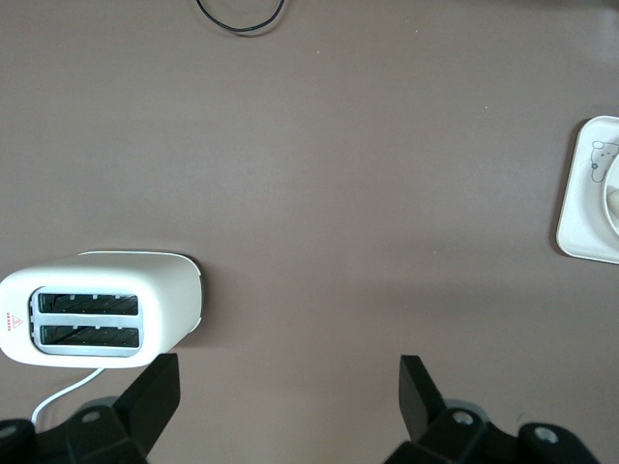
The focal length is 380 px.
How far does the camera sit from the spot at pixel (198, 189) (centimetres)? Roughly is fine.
around 61 cm
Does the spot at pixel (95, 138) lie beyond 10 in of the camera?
yes
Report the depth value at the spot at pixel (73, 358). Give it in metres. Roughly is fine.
around 0.47 m
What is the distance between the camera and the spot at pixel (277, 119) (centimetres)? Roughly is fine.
around 60 cm
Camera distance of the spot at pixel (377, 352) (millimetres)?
around 620 mm
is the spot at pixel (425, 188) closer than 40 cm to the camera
no
